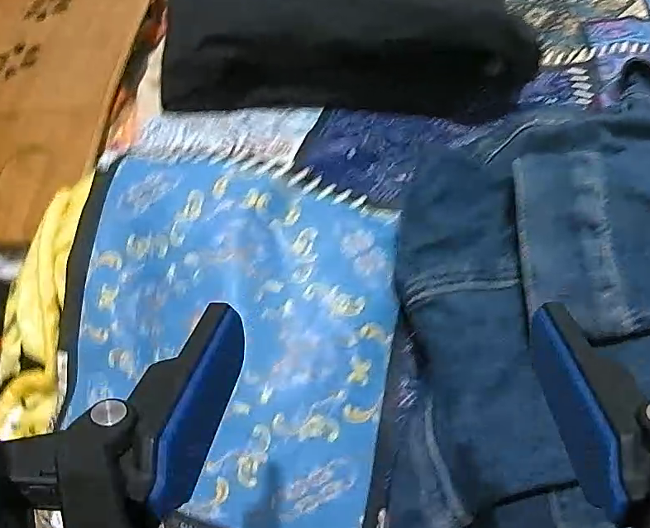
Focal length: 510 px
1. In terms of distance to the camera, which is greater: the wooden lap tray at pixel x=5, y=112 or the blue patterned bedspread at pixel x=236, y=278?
The wooden lap tray.
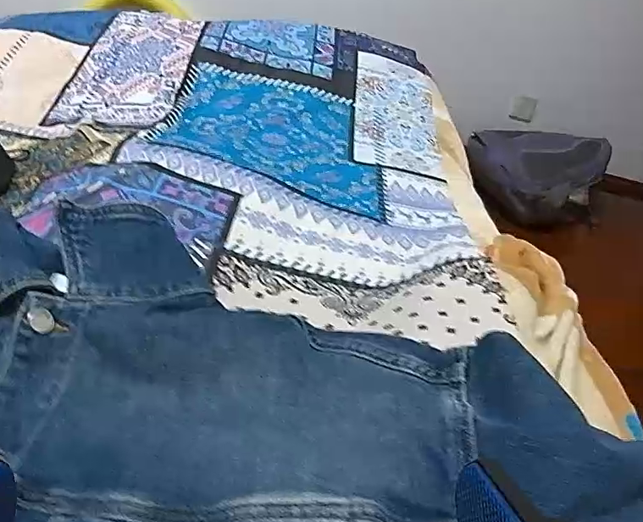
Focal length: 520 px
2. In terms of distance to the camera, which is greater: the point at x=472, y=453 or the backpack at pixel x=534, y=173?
The backpack at pixel x=534, y=173.
